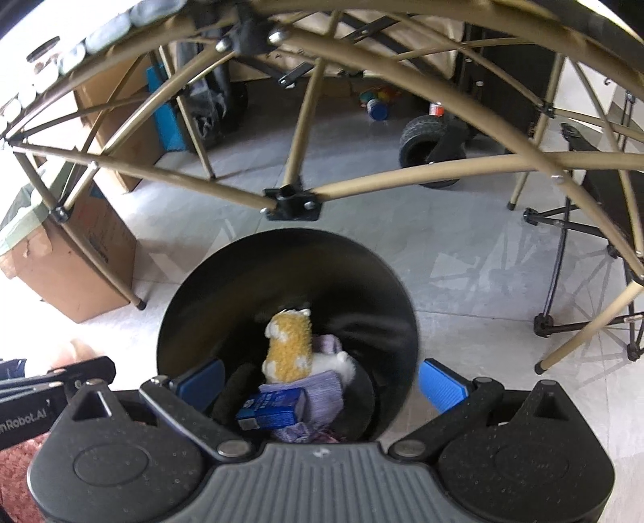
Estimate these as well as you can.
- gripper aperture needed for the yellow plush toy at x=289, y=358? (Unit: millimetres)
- It's about 54 millimetres across.
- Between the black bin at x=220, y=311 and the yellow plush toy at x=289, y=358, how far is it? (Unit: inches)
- ~4.0 inches
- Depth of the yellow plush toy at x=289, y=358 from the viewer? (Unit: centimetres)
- 35.6 centimetres from the camera.
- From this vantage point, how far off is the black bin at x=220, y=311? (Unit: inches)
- Estimated at 12.5 inches.
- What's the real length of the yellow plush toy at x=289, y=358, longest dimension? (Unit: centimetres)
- Around 9.4 centimetres long.
